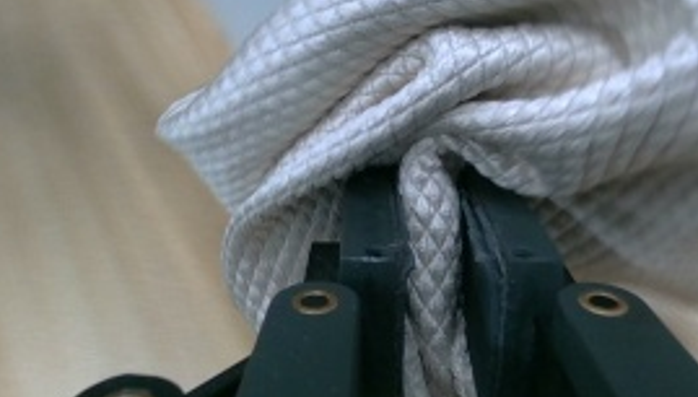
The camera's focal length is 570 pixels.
Question: Work out how far pixel (556, 364) is from pixel (652, 76). Use cm. Roughly is fine. Just the number.
Answer: 4

Question: Tell me the distance from the viewpoint to pixel (146, 1). Use cm. Roughly is fine. Just the number.
Answer: 26

Question: Estimate depth: the cloth at pixel (551, 86). Use cm. Roughly is fine. Just the number.
Answer: 8

Question: am i right that pixel (525, 14) is further from camera than pixel (203, 42)
Answer: No

